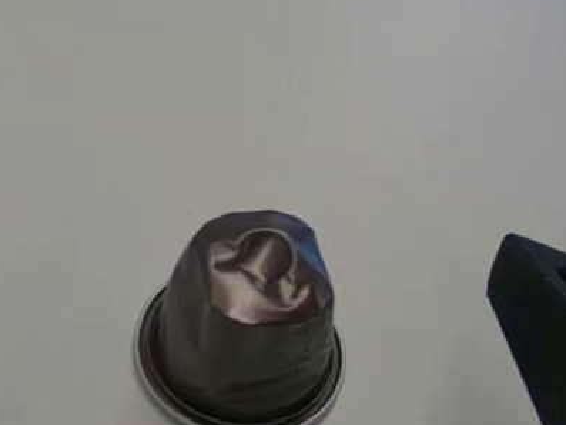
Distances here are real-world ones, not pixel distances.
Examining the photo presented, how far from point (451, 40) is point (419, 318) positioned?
3.13 inches

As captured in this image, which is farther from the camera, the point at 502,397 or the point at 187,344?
the point at 502,397

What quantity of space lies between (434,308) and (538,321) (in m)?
0.06

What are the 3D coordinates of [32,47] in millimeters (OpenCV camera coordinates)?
(-59, -39, 213)

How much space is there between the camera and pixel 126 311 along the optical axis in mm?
170

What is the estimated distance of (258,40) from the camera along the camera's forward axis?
0.731 ft

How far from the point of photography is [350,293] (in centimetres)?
18.0

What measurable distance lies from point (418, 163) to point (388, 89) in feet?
0.07

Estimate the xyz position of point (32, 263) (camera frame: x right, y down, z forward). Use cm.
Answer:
(-4.9, 1.0, 17.5)

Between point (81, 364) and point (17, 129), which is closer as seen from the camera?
point (81, 364)

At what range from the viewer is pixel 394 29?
230 millimetres

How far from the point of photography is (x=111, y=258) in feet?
0.58

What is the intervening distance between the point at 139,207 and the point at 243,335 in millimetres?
56

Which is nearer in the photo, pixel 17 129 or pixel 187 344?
pixel 187 344

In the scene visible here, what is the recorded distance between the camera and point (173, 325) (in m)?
0.15

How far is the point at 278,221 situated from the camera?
0.15m

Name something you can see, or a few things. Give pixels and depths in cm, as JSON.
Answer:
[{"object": "dented coffee capsule", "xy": [243, 344], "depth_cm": 14.2}]

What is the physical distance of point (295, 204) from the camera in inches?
7.57
